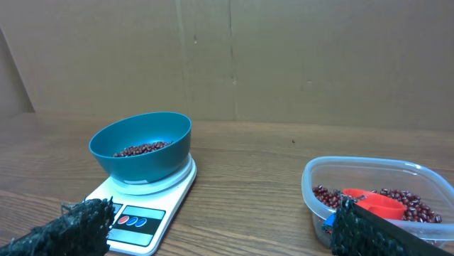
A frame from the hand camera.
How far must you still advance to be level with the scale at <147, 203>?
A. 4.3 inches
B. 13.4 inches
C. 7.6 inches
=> C. 7.6 inches
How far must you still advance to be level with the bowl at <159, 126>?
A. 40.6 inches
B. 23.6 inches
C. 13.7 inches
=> C. 13.7 inches
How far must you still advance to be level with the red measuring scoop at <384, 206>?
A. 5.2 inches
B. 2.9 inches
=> A. 5.2 inches
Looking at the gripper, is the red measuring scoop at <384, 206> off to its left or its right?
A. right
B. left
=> A. right
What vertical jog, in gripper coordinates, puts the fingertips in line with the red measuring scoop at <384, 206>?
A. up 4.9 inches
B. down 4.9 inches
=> B. down 4.9 inches
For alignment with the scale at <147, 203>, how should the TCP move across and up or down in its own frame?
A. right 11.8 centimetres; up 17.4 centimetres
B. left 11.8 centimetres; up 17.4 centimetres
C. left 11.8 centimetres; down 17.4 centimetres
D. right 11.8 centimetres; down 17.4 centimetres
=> C. left 11.8 centimetres; down 17.4 centimetres
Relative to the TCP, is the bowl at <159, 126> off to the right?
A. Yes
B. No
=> B. No
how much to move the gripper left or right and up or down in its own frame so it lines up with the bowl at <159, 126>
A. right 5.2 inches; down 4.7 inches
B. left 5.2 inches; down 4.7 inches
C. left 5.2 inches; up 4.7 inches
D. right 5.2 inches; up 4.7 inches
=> B. left 5.2 inches; down 4.7 inches
